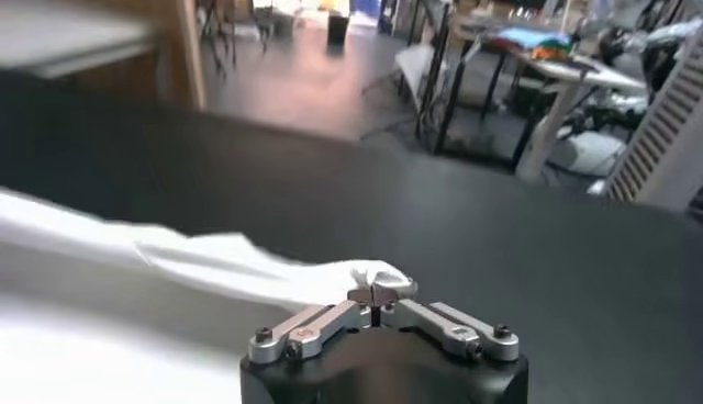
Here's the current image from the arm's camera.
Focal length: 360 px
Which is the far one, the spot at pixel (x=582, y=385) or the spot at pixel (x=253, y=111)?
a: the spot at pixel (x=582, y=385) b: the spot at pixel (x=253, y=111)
b
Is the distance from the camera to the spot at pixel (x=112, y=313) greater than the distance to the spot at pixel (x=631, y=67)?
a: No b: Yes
a
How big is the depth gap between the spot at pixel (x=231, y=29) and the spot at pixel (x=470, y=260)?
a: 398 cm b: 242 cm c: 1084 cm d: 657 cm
a
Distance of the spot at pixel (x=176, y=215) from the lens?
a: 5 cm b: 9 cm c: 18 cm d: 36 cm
d
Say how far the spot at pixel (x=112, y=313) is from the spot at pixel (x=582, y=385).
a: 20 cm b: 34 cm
b
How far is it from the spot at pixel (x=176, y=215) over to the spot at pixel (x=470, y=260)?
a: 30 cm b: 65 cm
a
